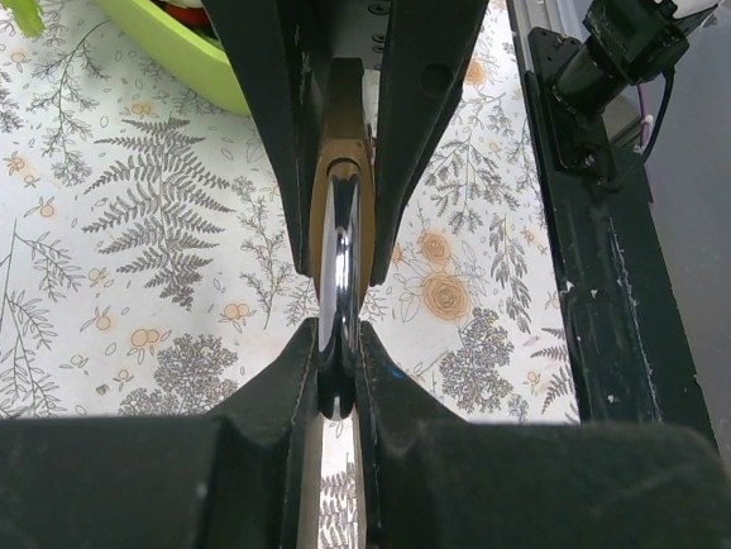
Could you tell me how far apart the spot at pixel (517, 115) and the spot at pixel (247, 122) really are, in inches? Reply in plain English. Straight-line distance, the spot at pixel (517, 115) to the spot at pixel (247, 122): 10.9 in.
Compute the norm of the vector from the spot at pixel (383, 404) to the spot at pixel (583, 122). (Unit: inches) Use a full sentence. The spot at pixel (383, 404) and the spot at pixel (583, 122) are 20.7 in apart.
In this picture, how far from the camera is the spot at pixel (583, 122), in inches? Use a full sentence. The spot at pixel (583, 122) has a depth from the camera of 20.6 in.
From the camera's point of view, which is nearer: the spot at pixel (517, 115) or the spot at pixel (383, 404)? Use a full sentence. From the camera's viewpoint, the closer of the spot at pixel (517, 115) and the spot at pixel (383, 404) is the spot at pixel (383, 404).
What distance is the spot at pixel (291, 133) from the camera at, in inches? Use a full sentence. From where the picture was taken, the spot at pixel (291, 133) is about 5.5 in away.
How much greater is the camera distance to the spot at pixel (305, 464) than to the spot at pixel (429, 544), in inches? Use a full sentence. The range offset of the spot at pixel (305, 464) beyond the spot at pixel (429, 544) is 1.8 in.
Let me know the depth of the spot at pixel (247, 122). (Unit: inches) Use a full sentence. The camera sees the spot at pixel (247, 122) at a depth of 15.7 in.
